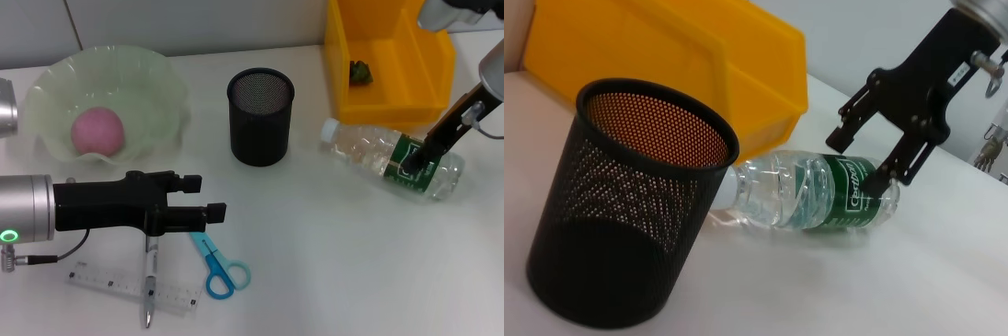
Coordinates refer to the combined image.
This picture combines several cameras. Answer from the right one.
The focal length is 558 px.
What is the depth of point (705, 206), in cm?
28.7
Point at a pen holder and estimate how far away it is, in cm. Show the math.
Pixel: (624, 217)
Edge pixels: (552, 184), (700, 229)
Size in pixels = √((700 - 552)² + (229 - 184)²) = 155 px
Real size ≈ 7.6 cm
Depth = focal length · real size / size in pixels = 558 · 7.6 / 155 = 27.4 cm
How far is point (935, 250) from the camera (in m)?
0.518
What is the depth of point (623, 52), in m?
0.432
